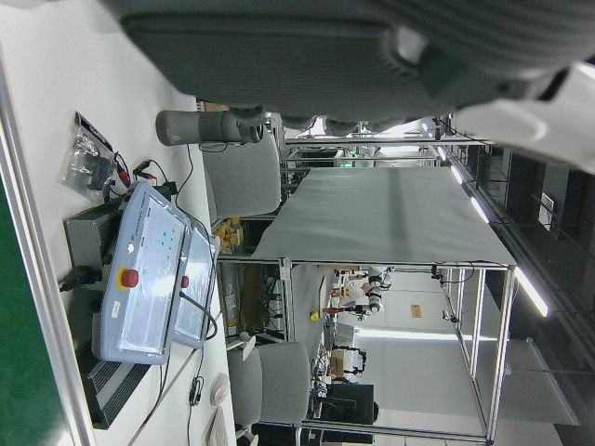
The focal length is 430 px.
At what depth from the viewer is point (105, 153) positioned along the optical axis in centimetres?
77.5

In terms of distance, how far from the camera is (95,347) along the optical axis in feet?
2.17

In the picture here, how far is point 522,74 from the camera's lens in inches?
2.97

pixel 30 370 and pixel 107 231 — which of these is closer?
pixel 30 370

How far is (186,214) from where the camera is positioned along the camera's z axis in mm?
924

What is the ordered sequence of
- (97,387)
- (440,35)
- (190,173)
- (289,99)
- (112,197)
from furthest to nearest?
(190,173), (112,197), (97,387), (289,99), (440,35)

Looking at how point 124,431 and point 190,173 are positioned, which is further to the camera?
point 190,173

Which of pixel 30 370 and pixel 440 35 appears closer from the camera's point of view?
pixel 440 35

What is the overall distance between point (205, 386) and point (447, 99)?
128.6cm

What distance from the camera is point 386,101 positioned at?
0.312ft

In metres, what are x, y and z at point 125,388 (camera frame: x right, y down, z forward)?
(-0.307, 0.296, 0.757)

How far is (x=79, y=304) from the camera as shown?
0.69 metres

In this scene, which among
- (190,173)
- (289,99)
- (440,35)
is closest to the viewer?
(440,35)

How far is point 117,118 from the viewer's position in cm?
81.7

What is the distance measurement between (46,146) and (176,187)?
34.9 centimetres

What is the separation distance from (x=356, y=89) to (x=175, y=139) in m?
0.95

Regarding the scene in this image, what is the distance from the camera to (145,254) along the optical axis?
74.8 centimetres

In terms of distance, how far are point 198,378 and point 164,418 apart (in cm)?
17.6

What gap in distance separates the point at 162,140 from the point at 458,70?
0.96 m

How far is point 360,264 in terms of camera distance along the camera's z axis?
2052 millimetres

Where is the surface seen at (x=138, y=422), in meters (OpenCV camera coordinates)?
(-0.336, 0.420, 0.895)

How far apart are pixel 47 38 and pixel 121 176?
25.7 centimetres

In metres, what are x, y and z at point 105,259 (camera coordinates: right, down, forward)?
(-0.312, 0.062, 0.694)
